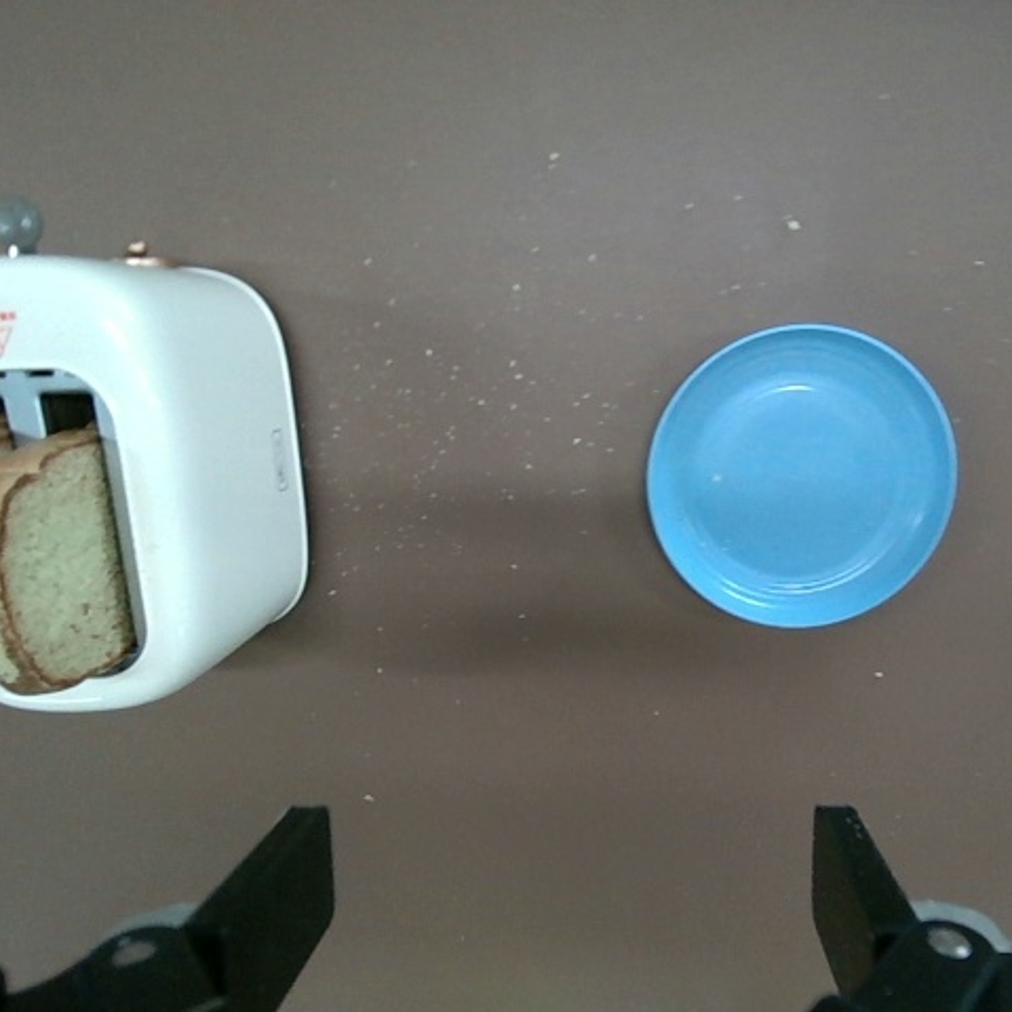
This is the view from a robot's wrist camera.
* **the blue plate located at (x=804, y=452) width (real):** 19.8 centimeters.
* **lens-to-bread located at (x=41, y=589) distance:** 34.2 centimeters.
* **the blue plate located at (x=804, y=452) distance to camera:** 53.6 centimeters.
